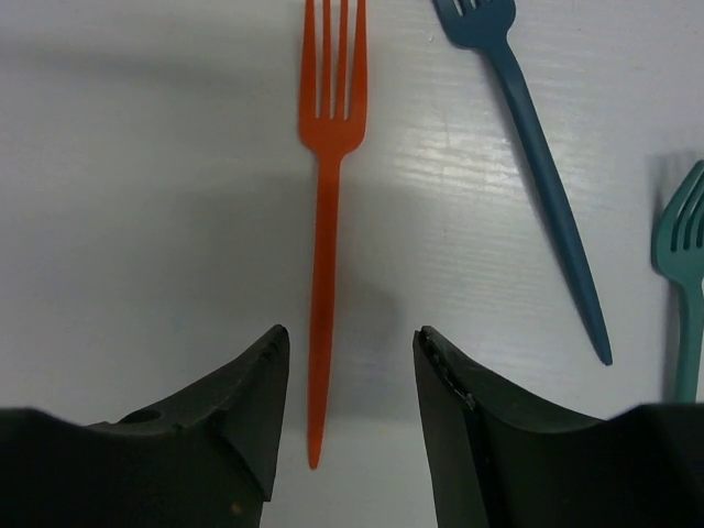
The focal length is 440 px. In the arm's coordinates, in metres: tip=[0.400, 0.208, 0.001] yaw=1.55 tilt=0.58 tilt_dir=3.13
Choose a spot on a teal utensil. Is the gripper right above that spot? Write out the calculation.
Teal utensil: pixel (475, 24)
Spot straight below the gripper: (345, 316)
Offset right in the image ≈ 0.042 m
Offset up in the image ≈ 0.100 m
Image right, in the arm's axes = (cos(yaw), sin(yaw)) = (cos(1.55), sin(1.55)) = (0.021, 1.000)
Image up, in the arm's axes = (-sin(yaw), cos(yaw)) = (-1.000, 0.021)
Move = offset right * image right + offset up * image up = 0.042 * (0.021, 1.000) + 0.100 * (-1.000, 0.021) = (-0.099, 0.044) m
New position = tip + move = (0.400, 0.208) + (-0.099, 0.044) = (0.301, 0.252) m
Distance to move = sqrt((-0.099)^2 + 0.044^2) = 0.108 m
Lined up (within 0.02 m)? 0.108 >= 0.02, so no
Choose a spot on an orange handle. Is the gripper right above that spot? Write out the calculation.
Orange handle: pixel (328, 165)
Spot straight below the gripper: (345, 316)
Offset right in the image ≈ -0.005 m
Offset up in the image ≈ 0.057 m
Image right, in the arm's axes = (cos(yaw), sin(yaw)) = (cos(1.55), sin(1.55)) = (0.021, 1.000)
Image up, in the arm's axes = (-sin(yaw), cos(yaw)) = (-1.000, 0.021)
Move = offset right * image right + offset up * image up = -0.005 * (0.021, 1.000) + 0.057 * (-1.000, 0.021) = (-0.057, -0.004) m
New position = tip + move = (0.400, 0.208) + (-0.057, -0.004) = (0.343, 0.204) m
Distance to move = sqrt((-0.057)^2 + (-0.004)^2) = 0.057 m
Lined up (within 0.02 m)? 0.057 >= 0.02, so no
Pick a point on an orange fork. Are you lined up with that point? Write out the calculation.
Orange fork: pixel (331, 132)
Spot straight below the gripper: (345, 316)
Offset right in the image ≈ -0.004 m
Offset up in the image ≈ 0.067 m
Image right, in the arm's axes = (cos(yaw), sin(yaw)) = (cos(1.55), sin(1.55)) = (0.021, 1.000)
Image up, in the arm's axes = (-sin(yaw), cos(yaw)) = (-1.000, 0.021)
Move = offset right * image right + offset up * image up = -0.004 * (0.021, 1.000) + 0.067 * (-1.000, 0.021) = (-0.067, -0.003) m
New position = tip + move = (0.400, 0.208) + (-0.067, -0.003) = (0.333, 0.205) m
Distance to move = sqrt((-0.067)^2 + (-0.003)^2) = 0.067 m
Lined up (within 0.02 m)? 0.067 >= 0.02, so no
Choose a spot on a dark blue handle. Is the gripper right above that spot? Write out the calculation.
Dark blue handle: pixel (551, 191)
Spot straight below the gripper: (345, 316)
Offset right in the image ≈ 0.071 m
Offset up in the image ≈ 0.047 m
Image right, in the arm's axes = (cos(yaw), sin(yaw)) = (cos(1.55), sin(1.55)) = (0.021, 1.000)
Image up, in the arm's axes = (-sin(yaw), cos(yaw)) = (-1.000, 0.021)
Move = offset right * image right + offset up * image up = 0.071 * (0.021, 1.000) + 0.047 * (-1.000, 0.021) = (-0.046, 0.072) m
New position = tip + move = (0.400, 0.208) + (-0.046, 0.072) = (0.354, 0.280) m
Distance to move = sqrt((-0.046)^2 + 0.072^2) = 0.085 m
Lined up (within 0.02 m)? 0.085 >= 0.02, so no
